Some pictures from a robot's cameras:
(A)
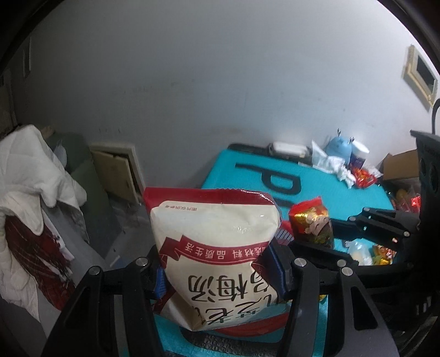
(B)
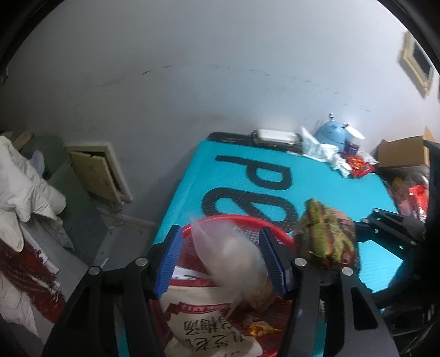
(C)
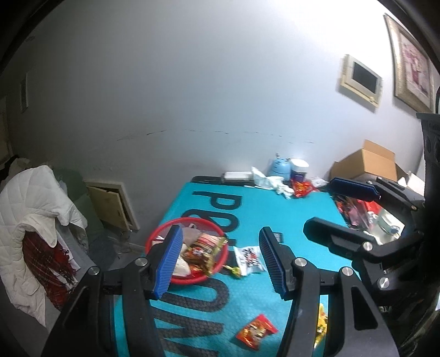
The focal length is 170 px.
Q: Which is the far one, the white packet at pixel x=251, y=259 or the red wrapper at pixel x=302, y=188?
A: red wrapper
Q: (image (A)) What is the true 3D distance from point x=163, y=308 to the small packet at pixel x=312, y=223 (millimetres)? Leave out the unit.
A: 111
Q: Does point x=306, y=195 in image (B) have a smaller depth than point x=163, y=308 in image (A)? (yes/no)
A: No
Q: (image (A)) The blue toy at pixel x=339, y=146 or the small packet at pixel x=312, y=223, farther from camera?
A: blue toy
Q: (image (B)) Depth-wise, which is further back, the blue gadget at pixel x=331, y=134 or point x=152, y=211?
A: point x=152, y=211
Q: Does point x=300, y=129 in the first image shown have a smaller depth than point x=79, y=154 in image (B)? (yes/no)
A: Yes
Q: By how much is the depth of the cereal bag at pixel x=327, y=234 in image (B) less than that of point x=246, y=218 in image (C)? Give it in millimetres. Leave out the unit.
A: 405
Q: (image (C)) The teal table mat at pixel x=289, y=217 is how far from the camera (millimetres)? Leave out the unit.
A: 490
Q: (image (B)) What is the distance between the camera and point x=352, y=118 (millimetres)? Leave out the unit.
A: 373
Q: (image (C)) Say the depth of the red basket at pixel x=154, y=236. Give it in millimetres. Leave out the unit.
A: 356
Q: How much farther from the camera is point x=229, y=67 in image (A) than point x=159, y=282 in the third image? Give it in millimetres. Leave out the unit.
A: 335
